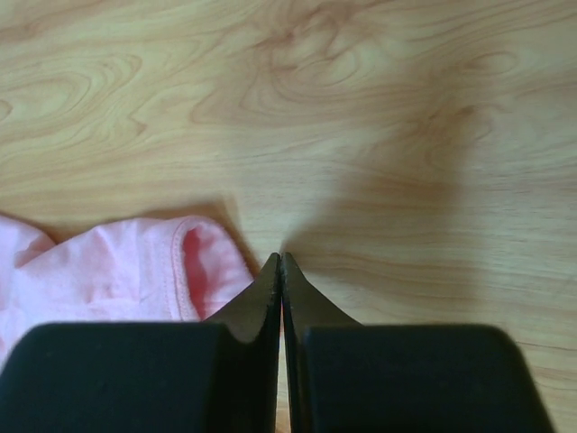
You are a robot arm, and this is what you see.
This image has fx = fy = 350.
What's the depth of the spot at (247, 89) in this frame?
13.2 centimeters.

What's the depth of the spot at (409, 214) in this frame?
12.5 centimeters.

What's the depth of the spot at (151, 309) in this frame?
16.7 centimeters.

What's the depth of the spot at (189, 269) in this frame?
15.6 centimeters.

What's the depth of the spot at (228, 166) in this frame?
14.6 centimeters.

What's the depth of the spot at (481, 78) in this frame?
10.3 centimeters.

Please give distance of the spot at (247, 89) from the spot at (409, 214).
My estimate is 7.6 centimeters.

